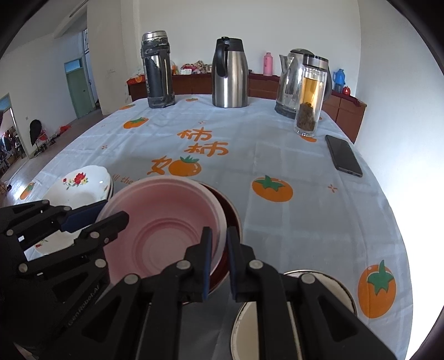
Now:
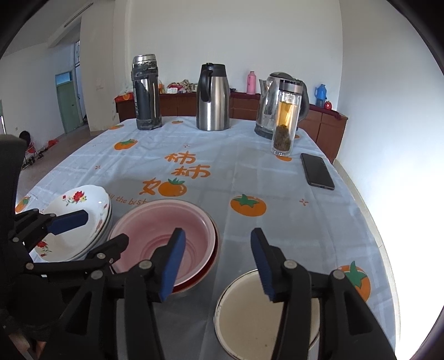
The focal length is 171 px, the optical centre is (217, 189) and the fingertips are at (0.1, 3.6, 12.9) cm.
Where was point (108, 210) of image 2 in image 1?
[108, 192]
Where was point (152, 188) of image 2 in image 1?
[162, 167]
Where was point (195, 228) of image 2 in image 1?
[201, 212]
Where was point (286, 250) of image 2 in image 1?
[315, 245]
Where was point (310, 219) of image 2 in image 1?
[339, 209]
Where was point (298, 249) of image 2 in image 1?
[328, 244]
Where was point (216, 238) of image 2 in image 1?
[236, 227]
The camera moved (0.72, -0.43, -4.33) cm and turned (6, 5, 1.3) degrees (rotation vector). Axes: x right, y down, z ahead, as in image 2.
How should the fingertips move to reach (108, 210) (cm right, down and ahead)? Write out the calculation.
Match in image 1: (108, 192)
Lens distortion: too large to triangulate
Depth by eye: about 21.7 cm
Right of the camera: about -16.4 cm
Down from the camera: about 3.1 cm
From the fingertips = (right, down, depth) - fingertips = (-16.4, 3.1, 21.7) - (0.1, 3.6, 12.9) = (-16.5, -0.5, 8.8) cm
Would the fingertips close on that exact spot? no
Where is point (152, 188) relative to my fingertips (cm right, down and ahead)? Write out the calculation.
Match in image 1: (162, 167)
Lens distortion: small
Corrected for the turn = (162, 167) rotated by (-6, -5, -1.3) degrees = (145, 186)
Disparity in x = 145 - 152 = -7 px, too small to triangulate
Depth by eye: about 33.0 cm
Right of the camera: about -13.2 cm
Down from the camera: about -0.2 cm
From the fingertips = (right, down, depth) - fingertips = (-13.2, -0.2, 33.0) - (0.1, 3.6, 12.9) = (-13.3, -3.8, 20.1) cm
Would the fingertips close on that exact spot? no
